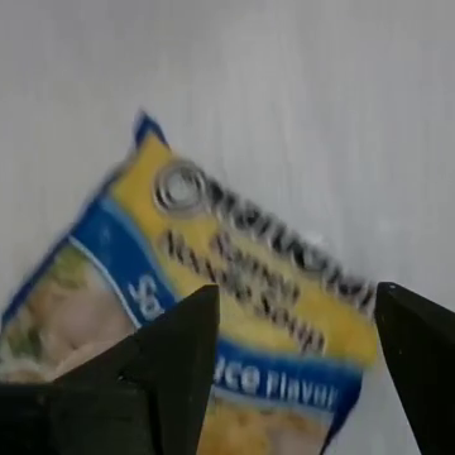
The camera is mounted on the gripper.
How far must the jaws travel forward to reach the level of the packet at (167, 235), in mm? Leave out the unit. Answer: 41
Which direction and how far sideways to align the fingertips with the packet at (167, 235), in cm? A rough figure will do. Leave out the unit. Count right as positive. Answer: -4
